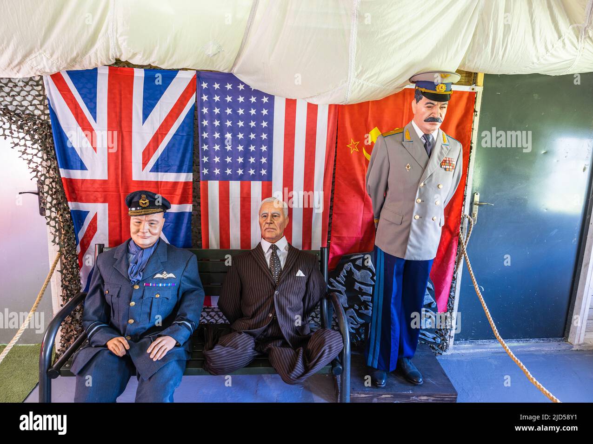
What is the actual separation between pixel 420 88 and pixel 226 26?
1537 millimetres

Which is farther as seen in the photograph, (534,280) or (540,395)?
(534,280)

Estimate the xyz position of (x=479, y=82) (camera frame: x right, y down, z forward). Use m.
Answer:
(1.75, -1.34, 3.57)

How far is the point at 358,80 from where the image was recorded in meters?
2.98

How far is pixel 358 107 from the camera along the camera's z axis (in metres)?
3.48

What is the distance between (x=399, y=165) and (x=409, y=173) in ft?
0.34

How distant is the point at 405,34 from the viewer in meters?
2.78

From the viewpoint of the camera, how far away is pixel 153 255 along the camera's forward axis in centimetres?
283

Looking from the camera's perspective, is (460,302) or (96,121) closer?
(96,121)

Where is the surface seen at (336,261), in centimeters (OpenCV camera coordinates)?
(40, 40, 376)

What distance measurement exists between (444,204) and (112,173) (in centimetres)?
292

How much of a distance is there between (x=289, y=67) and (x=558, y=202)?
321 cm

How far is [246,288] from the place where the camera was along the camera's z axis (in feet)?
9.80

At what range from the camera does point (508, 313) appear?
13.4ft

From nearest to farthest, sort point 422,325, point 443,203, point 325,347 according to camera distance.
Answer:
point 325,347, point 443,203, point 422,325

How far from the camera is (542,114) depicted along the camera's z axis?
3.74 m

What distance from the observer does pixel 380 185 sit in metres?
3.11

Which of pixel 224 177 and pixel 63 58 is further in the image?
pixel 224 177

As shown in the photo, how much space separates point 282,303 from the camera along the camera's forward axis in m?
2.89

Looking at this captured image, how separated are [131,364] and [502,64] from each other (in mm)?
3761

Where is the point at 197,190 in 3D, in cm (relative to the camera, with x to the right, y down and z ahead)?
(-94, -30, 355)

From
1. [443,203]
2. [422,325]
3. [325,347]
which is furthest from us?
[422,325]
